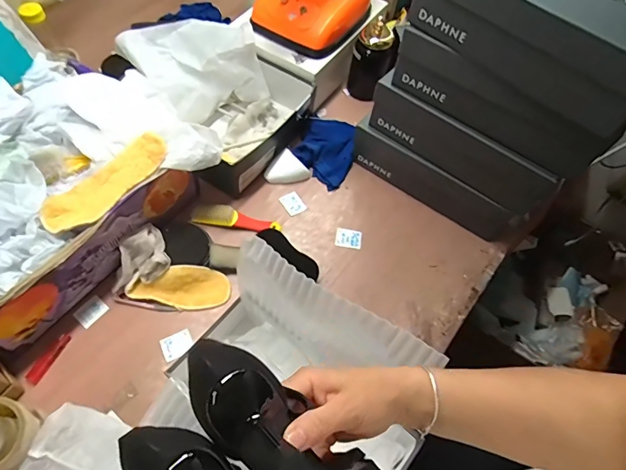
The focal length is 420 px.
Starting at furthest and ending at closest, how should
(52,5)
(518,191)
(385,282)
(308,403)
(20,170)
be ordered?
1. (52,5)
2. (385,282)
3. (518,191)
4. (20,170)
5. (308,403)

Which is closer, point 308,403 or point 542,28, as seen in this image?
point 308,403

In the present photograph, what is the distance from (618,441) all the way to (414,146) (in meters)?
0.49

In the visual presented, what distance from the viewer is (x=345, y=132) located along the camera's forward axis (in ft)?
2.77

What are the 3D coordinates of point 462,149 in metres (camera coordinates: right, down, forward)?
(0.229, -0.133, 0.677)

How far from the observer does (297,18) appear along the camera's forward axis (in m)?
0.79

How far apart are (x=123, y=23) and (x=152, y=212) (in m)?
0.69

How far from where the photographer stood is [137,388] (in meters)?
0.60

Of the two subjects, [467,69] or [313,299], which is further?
[467,69]

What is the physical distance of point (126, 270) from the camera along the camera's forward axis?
0.64 meters

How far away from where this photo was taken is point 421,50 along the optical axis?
0.61m

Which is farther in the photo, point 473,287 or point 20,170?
point 473,287

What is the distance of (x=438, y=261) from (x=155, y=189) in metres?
0.48

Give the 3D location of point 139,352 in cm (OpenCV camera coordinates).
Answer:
(-26.3, 17.9, 62.6)

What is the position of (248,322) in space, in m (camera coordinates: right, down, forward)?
(-0.102, 0.136, 0.657)

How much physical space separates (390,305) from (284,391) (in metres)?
0.40

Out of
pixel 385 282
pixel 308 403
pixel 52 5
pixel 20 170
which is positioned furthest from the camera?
pixel 52 5

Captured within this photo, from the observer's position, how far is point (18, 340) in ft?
1.89

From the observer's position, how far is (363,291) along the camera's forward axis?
0.72 meters

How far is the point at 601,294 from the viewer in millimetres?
1283

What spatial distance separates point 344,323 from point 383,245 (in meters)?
0.30

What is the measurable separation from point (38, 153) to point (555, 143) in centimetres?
70.8

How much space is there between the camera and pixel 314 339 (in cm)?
54.4
